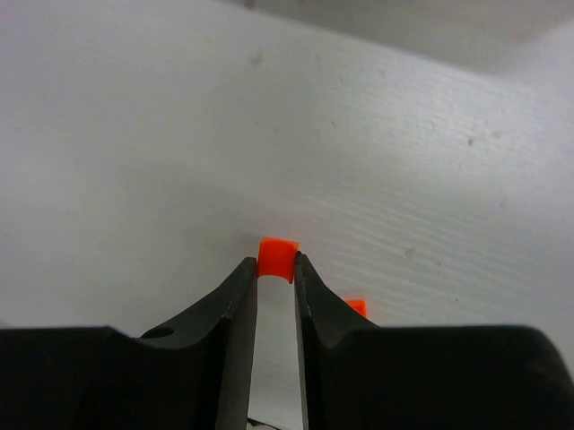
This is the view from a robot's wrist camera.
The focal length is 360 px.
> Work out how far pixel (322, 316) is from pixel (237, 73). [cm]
Around 13.4cm
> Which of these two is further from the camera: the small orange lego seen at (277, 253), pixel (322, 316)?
The small orange lego seen at (277, 253)
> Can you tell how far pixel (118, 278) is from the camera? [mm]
Around 193mm
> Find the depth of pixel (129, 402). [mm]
Around 36mm
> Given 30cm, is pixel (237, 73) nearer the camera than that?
Yep
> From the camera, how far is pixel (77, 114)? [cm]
Around 18.5cm
